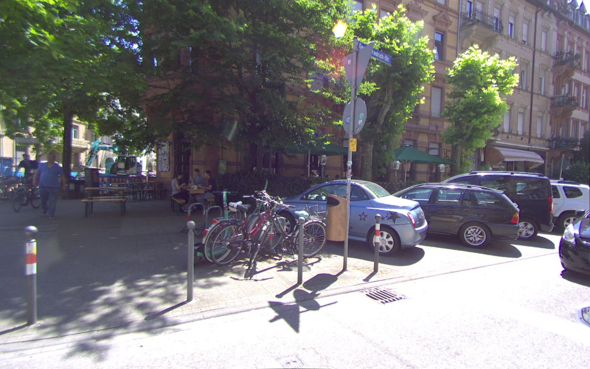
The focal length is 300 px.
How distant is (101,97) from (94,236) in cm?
381

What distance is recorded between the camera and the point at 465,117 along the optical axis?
16085mm

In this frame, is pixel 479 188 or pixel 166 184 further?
pixel 166 184

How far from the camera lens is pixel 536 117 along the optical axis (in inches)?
1068

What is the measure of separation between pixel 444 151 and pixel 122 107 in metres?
19.8

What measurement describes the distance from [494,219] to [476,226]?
412 millimetres

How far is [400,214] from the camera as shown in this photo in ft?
20.0

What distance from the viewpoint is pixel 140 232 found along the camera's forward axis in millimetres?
6812

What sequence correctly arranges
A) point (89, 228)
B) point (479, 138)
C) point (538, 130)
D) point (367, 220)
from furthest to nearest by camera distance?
1. point (538, 130)
2. point (479, 138)
3. point (89, 228)
4. point (367, 220)

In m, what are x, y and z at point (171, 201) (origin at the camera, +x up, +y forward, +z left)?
(-0.60, 12.75, 5.28)

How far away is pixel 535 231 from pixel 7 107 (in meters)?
41.1

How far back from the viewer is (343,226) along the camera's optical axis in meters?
4.90

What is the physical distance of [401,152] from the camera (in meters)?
15.2

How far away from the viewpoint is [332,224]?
18.9ft

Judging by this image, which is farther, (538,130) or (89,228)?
(538,130)

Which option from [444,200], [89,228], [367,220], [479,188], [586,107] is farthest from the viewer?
[586,107]

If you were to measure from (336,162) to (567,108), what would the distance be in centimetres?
2624

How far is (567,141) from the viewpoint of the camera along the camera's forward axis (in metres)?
27.8

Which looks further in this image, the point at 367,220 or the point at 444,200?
the point at 444,200

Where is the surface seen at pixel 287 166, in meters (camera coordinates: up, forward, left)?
(0.97, 15.30, 0.52)

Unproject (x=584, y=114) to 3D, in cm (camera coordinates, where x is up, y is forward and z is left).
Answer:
(723, 3161, -3003)

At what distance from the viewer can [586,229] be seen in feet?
17.6

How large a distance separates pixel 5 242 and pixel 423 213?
8110mm
